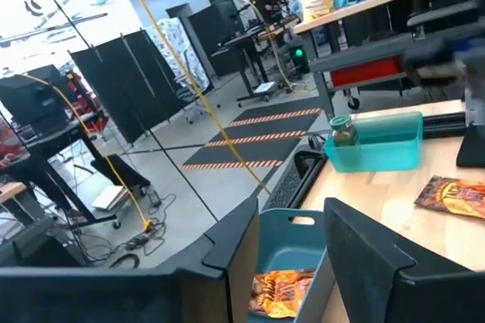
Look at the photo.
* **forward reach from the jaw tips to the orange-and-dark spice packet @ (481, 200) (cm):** 28
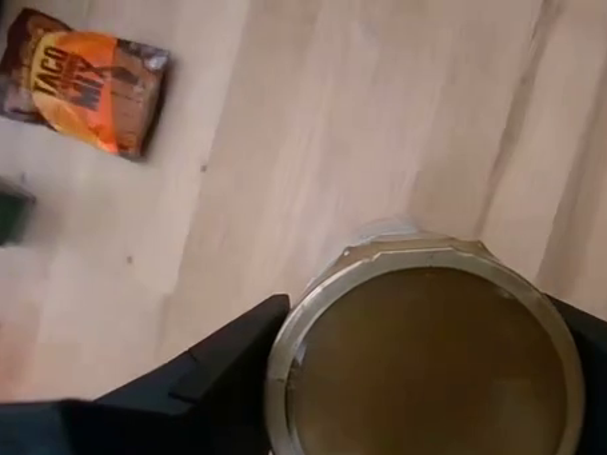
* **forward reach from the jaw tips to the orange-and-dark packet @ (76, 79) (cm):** 21
